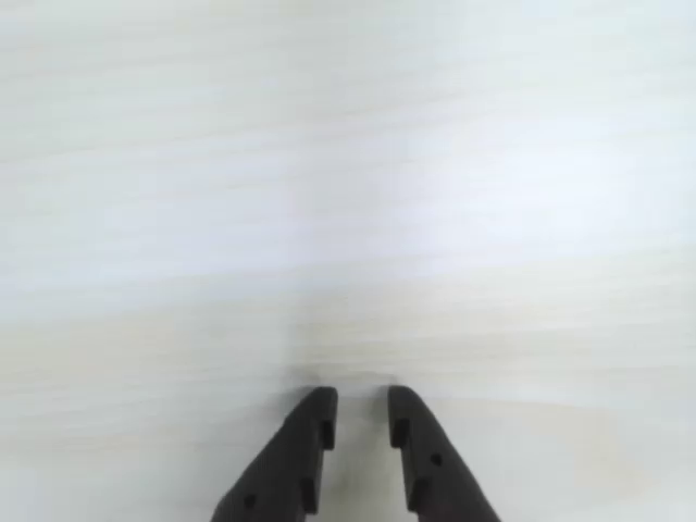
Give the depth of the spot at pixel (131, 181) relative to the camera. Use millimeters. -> 132
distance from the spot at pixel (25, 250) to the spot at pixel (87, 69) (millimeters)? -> 68
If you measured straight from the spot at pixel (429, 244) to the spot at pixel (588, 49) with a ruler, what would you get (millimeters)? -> 82
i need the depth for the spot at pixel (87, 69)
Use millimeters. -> 133
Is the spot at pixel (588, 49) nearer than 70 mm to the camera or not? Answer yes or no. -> no
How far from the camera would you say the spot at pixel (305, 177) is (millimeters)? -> 129
